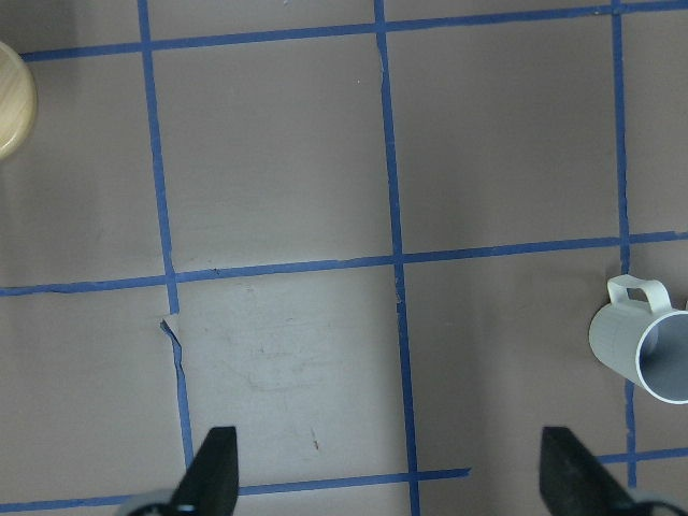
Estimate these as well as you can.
Input: If the gripper moves 63 centimeters in the direction it points, is it still short of the cup @ (639, 338), or not? Return JSON.
Output: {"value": false}
Input: Operator check: the cup @ (639, 338) left or right of TCP? Return JSON.
Output: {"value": "right"}
